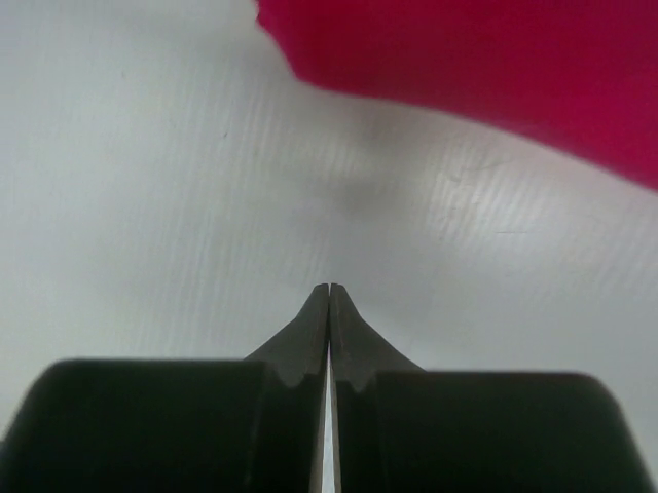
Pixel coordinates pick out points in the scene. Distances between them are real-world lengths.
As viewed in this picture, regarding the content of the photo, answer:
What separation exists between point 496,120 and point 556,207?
1.82 inches

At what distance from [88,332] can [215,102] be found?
0.463 ft

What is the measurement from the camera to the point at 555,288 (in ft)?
0.593

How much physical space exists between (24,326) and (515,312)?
0.849 feet

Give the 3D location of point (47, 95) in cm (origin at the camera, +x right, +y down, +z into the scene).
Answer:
(-13.4, -7.4, 18.8)

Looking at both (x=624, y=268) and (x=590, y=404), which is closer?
(x=590, y=404)

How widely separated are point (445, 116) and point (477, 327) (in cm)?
9.7

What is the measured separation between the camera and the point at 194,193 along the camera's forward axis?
190 mm

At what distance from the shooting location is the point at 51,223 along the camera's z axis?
0.203 m

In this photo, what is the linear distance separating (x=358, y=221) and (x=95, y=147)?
131mm

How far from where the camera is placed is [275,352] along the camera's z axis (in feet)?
0.278

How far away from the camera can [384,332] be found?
19.4cm

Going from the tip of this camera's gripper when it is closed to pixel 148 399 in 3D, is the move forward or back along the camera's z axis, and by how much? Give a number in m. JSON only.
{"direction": "back", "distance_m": 0.118}

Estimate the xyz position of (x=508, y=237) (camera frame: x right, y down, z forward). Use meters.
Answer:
(0.079, -0.006, 0.178)

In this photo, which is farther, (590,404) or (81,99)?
(81,99)

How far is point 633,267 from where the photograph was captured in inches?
6.84

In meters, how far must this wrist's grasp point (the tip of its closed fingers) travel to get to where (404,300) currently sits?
0.054

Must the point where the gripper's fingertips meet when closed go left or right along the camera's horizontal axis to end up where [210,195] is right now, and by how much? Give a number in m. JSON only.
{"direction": "left", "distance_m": 0.055}

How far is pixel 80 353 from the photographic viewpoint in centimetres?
22.0

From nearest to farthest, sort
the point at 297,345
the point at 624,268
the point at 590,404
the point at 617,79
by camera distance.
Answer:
the point at 590,404 → the point at 297,345 → the point at 617,79 → the point at 624,268

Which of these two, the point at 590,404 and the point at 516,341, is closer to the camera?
the point at 590,404

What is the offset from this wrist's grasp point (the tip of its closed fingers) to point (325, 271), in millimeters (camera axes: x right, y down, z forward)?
(-1, -8, 42)

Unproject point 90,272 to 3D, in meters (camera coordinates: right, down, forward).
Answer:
(-0.124, 0.011, 0.207)

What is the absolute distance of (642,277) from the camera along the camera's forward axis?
0.572 ft

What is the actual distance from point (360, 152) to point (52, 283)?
17.6 cm

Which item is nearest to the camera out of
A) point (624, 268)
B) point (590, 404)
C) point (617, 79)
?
point (590, 404)

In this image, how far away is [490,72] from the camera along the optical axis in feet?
0.510
